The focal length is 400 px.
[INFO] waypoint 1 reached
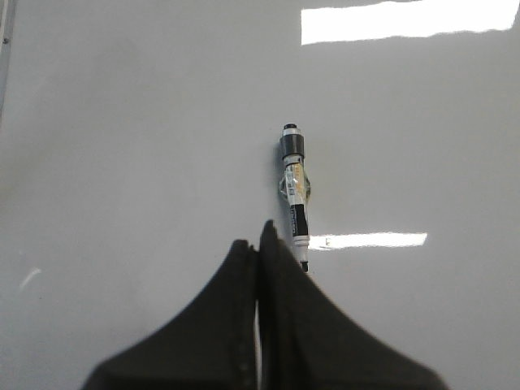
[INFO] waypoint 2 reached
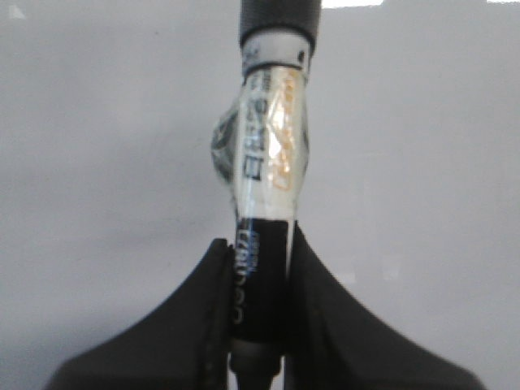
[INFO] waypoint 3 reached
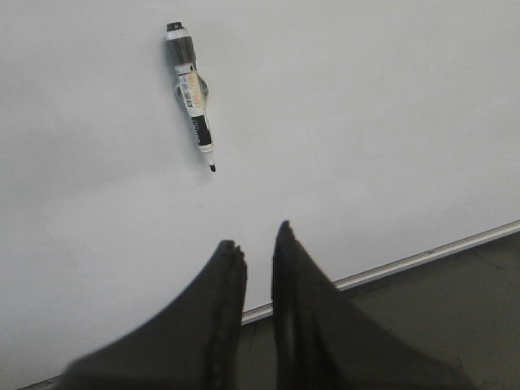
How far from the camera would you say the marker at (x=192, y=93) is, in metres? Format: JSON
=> {"value_m": 0.354}
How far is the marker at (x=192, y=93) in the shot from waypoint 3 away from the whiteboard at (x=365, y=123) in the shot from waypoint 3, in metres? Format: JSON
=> {"value_m": 0.189}
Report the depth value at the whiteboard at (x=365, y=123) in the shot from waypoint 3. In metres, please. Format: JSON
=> {"value_m": 0.427}
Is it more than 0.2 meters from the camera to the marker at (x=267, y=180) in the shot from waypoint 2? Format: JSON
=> {"value": false}
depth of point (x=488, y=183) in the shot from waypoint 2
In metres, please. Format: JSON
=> {"value_m": 0.245}
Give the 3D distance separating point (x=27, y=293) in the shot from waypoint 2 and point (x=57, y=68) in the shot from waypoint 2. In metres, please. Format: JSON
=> {"value_m": 0.134}
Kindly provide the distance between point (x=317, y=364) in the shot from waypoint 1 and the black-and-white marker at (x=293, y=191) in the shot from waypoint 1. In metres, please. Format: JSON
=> {"value_m": 0.307}
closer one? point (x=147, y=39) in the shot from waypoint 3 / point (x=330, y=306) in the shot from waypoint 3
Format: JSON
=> {"value": "point (x=330, y=306) in the shot from waypoint 3"}
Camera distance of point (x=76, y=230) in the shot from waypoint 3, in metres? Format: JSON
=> {"value_m": 0.404}
